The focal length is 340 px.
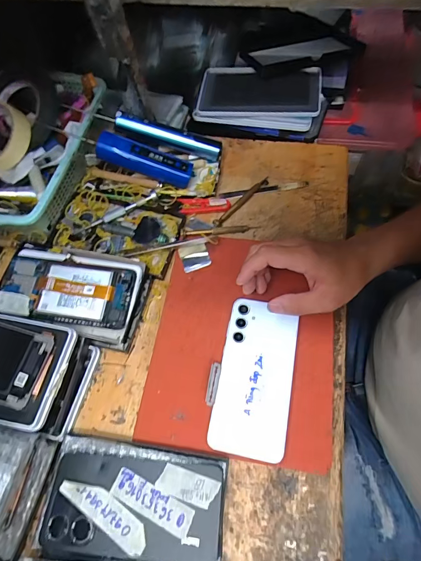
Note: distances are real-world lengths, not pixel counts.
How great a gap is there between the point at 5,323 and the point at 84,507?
0.196 meters

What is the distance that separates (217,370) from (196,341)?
44mm

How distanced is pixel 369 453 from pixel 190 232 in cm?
36.8

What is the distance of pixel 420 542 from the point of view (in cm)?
41.2

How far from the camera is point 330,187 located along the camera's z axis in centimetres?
46.3

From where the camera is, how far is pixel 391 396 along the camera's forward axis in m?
0.381

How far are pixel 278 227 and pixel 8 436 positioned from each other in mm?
372

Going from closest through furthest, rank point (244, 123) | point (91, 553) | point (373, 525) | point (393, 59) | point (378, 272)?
1. point (91, 553)
2. point (378, 272)
3. point (373, 525)
4. point (244, 123)
5. point (393, 59)

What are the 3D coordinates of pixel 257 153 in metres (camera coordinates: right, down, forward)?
(0.072, -0.193, 0.501)

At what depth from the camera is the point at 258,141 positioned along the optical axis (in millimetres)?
505

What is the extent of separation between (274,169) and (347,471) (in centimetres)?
40.9

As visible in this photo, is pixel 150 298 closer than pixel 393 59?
Yes

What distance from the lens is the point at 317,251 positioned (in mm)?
349

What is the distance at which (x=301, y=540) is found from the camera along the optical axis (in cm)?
32.6

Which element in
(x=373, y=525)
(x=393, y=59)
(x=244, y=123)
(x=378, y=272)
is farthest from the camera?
(x=393, y=59)

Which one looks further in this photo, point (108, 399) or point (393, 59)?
point (393, 59)

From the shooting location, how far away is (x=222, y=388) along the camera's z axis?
0.372m

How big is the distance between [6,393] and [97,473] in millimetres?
117

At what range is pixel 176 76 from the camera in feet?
2.350

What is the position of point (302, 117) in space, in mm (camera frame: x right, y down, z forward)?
(129, -229, 459)

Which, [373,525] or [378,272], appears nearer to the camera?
[378,272]

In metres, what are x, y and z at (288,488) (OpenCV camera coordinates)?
(0.076, 0.199, 0.342)

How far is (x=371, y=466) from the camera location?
439mm
